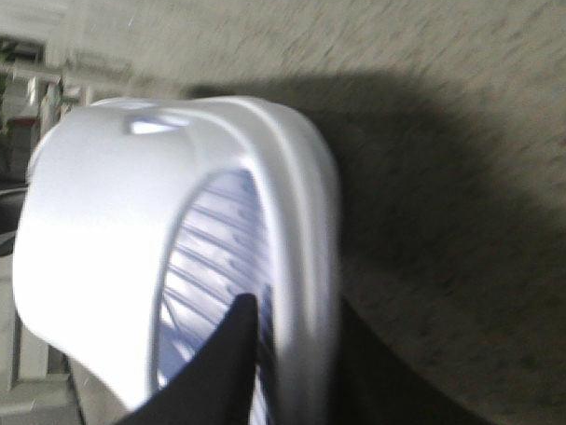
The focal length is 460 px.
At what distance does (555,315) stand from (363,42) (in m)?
0.111

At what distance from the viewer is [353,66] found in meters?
0.171

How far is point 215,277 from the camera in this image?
0.175 m

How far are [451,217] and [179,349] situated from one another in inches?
4.43

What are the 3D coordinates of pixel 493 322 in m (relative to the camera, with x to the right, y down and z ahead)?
(0.054, 0.028, 0.119)

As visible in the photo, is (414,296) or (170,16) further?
(170,16)

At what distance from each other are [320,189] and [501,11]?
6.9 centimetres

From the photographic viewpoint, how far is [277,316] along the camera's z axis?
9.6 centimetres

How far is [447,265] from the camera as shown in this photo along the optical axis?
13.2cm

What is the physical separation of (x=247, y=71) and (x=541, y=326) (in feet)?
0.621

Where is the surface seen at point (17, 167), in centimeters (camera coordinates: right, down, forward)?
(-17.3, -2.9, 30.0)

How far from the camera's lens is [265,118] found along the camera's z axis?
0.137m

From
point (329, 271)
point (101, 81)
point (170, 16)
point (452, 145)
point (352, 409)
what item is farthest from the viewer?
point (101, 81)

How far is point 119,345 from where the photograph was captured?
5.65 inches

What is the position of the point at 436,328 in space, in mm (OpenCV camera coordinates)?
(45, 34, 134)

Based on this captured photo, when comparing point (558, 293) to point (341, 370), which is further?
point (558, 293)

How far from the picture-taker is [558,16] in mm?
108

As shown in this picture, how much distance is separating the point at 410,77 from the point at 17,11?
124.5cm

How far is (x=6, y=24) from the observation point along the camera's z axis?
1302 millimetres

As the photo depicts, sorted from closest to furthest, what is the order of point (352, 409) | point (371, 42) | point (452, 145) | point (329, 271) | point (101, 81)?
point (352, 409) → point (329, 271) → point (452, 145) → point (371, 42) → point (101, 81)

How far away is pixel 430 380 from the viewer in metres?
0.135

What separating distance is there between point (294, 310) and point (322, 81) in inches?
4.72

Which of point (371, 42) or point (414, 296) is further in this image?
point (371, 42)
